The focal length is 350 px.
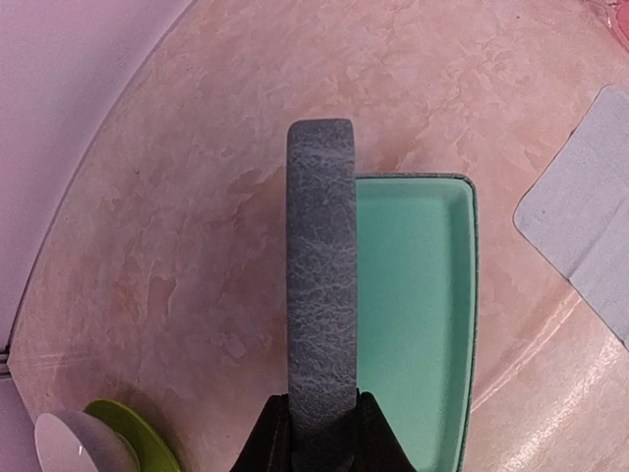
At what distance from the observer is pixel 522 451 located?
156 millimetres

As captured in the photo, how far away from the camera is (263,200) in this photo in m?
0.233

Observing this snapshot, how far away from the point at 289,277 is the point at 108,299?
10.65 inches

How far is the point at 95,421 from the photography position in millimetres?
220

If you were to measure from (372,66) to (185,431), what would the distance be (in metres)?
0.308

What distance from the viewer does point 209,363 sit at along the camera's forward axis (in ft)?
0.760

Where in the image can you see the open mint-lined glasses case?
[418,325]

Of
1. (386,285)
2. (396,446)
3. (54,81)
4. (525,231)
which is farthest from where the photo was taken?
(54,81)

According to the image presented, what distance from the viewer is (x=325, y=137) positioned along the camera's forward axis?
0.275ft

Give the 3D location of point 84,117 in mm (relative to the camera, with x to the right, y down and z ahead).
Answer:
(-258, -132, 312)

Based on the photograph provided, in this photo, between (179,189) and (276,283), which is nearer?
(276,283)

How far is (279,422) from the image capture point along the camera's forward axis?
0.077m

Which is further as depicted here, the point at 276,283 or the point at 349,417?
the point at 276,283

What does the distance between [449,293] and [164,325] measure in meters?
0.210

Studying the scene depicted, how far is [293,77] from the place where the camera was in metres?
0.240

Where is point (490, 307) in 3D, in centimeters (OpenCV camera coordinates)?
(9.9, 4.0, 17.7)

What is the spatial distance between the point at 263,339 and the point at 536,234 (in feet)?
0.596

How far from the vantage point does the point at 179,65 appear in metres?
0.284
